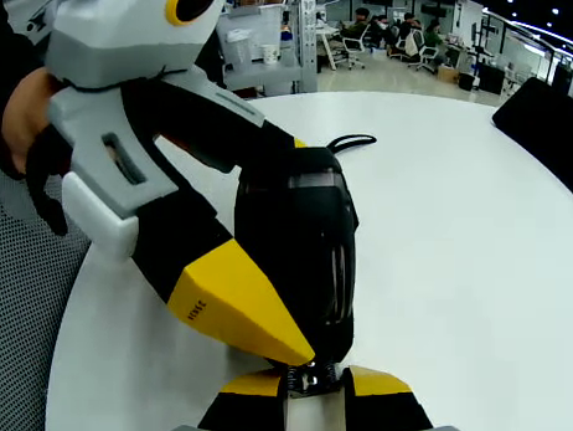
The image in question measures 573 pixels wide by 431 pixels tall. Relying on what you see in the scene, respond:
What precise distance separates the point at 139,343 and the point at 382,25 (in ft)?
18.594

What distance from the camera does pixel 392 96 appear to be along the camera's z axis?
1.369 feet

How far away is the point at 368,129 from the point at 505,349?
0.922ft

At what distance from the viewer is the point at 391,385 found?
7.4cm

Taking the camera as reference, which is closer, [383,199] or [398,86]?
[383,199]

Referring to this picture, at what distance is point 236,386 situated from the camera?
0.081 metres

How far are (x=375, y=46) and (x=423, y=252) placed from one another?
215.98 inches

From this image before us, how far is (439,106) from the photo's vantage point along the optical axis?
15.25 inches

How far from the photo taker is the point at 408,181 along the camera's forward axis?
224 mm

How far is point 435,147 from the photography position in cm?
27.3

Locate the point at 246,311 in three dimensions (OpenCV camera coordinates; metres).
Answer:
(-0.011, 0.026, 0.069)

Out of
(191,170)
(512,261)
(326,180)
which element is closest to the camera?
(326,180)

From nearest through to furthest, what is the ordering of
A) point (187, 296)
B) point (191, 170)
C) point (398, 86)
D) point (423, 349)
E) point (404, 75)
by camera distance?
point (187, 296), point (423, 349), point (191, 170), point (398, 86), point (404, 75)

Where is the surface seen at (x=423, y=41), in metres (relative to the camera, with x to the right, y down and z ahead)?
(2.397, -3.325, 3.602)

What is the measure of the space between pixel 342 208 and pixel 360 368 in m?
0.066

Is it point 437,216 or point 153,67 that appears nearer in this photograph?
point 153,67

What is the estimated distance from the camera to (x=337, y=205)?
8.8cm

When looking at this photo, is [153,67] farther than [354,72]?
No

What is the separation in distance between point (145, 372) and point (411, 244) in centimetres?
19.6

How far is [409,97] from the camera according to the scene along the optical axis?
0.417 metres

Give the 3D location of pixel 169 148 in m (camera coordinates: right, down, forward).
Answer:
(-0.166, -0.098, 0.339)

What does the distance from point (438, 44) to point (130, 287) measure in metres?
5.489

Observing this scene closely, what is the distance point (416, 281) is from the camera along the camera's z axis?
148 millimetres
